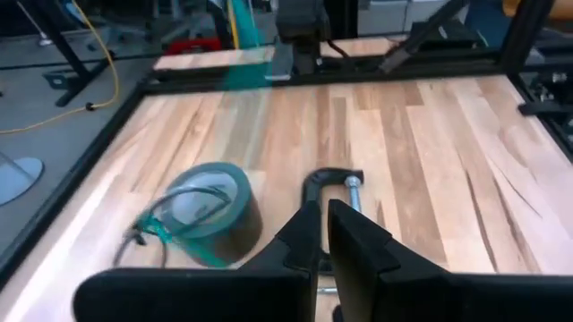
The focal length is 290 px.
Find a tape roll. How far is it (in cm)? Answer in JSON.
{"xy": [218, 238], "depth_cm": 30.1}
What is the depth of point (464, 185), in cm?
37.5
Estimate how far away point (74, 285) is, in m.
0.356
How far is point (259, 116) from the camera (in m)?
0.536
